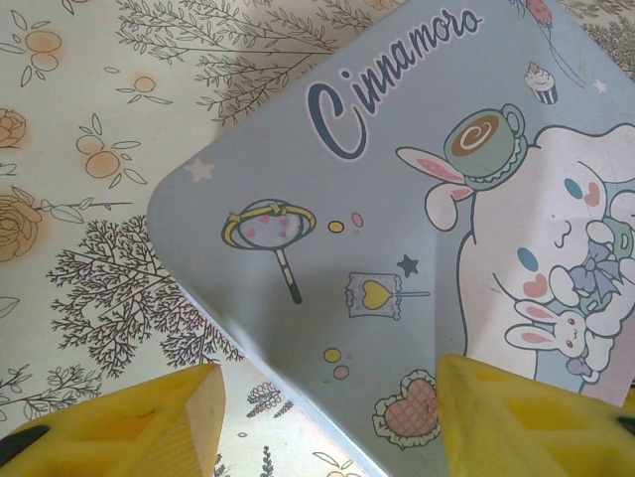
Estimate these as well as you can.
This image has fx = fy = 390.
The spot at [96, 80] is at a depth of 165 mm.
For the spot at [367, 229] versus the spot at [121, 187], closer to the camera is the spot at [367, 229].
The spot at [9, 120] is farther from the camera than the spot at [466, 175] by 29 mm.
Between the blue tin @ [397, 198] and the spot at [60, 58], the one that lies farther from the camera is the spot at [60, 58].
